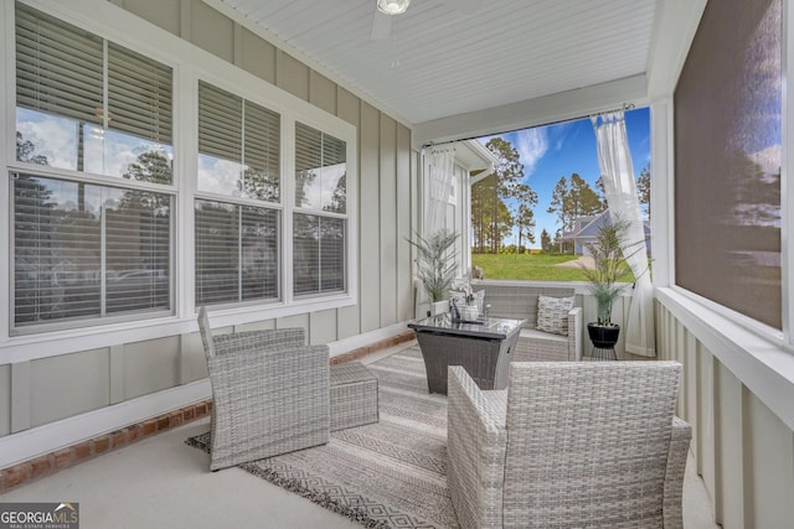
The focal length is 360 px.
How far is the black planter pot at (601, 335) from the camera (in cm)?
392.0
